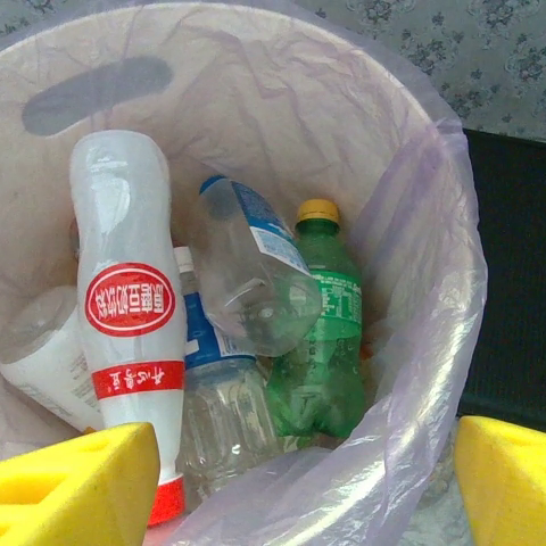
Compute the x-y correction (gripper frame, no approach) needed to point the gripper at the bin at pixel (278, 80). 1.4 cm to the left, 6.4 cm up
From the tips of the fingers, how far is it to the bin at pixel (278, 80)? About 22.7 cm
